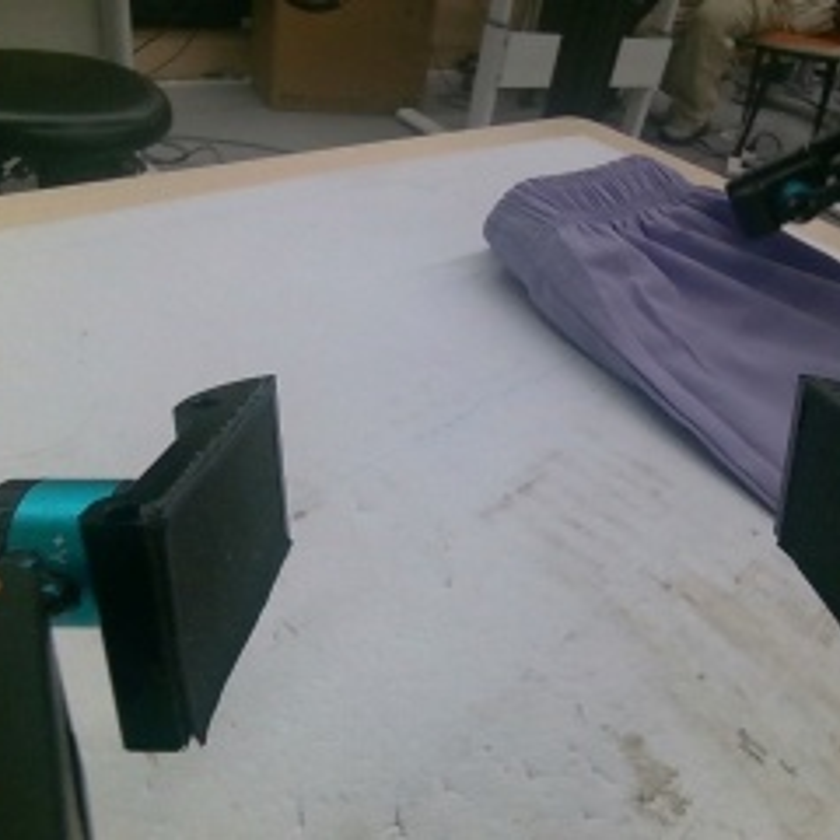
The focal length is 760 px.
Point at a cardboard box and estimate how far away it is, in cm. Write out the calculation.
Pixel: (344, 54)
Endpoints: (253, 56), (428, 56)
Size in the image = 428 - 253 = 175 px
Physical size ~ 56.3 cm
Distance from the camera = focal length * physical size / size in the image = 760 * 56.3 / 175 = 244.5 cm
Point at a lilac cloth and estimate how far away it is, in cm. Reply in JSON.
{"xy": [708, 313], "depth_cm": 34.7}
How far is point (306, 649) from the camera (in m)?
0.191
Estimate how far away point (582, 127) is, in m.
0.619
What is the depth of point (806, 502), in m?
0.103
